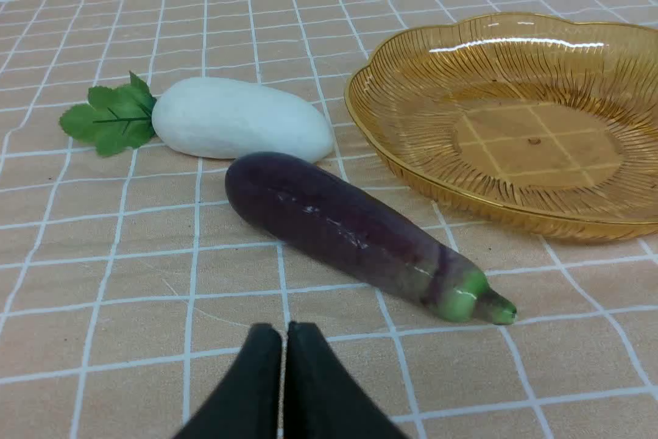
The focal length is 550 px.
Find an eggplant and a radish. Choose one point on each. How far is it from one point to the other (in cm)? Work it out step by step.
Eggplant: at (288, 197), depth ≈ 28.0 cm
Radish: at (220, 117), depth ≈ 34.6 cm
Gap in the image plane ≈ 6.7 cm
Depth gap = 34.6 - 28.0 = 6.6 cm
Straight-line distance = √(gap in the image plane² + depth gap²) = √(6.7² + 6.6²) = 9.4 cm
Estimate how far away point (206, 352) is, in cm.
25.4
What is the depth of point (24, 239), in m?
0.32
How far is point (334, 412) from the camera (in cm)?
8.1
